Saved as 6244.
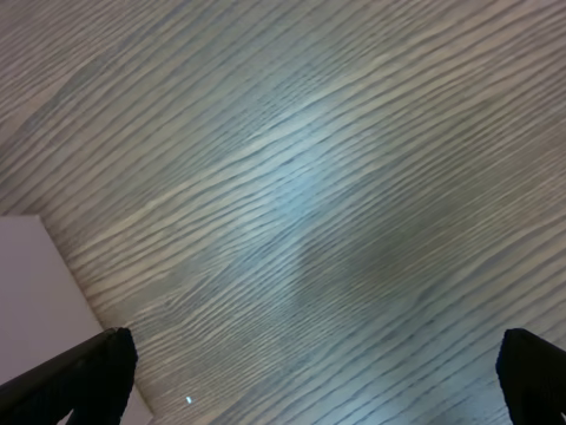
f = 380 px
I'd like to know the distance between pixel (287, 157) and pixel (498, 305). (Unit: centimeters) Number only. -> 19.2
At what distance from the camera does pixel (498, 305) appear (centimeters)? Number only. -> 27.2
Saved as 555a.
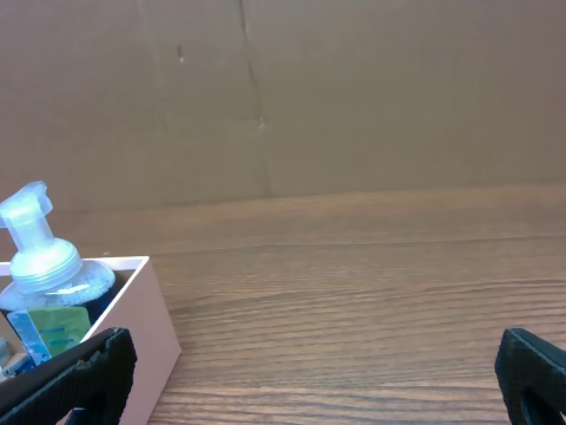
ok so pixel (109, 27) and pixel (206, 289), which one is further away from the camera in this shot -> pixel (109, 27)
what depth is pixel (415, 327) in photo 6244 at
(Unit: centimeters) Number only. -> 28.1
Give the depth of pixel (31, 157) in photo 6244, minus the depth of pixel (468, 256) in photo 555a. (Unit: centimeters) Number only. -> -10.9
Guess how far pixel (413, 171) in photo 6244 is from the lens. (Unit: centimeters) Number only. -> 27.9
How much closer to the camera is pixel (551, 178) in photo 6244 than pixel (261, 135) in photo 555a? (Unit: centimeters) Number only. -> 33.6
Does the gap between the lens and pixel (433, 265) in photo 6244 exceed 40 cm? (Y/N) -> N
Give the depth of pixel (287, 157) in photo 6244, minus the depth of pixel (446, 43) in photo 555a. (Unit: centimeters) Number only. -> -21.8
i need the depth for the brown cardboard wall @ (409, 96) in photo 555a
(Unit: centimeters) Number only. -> 54.7
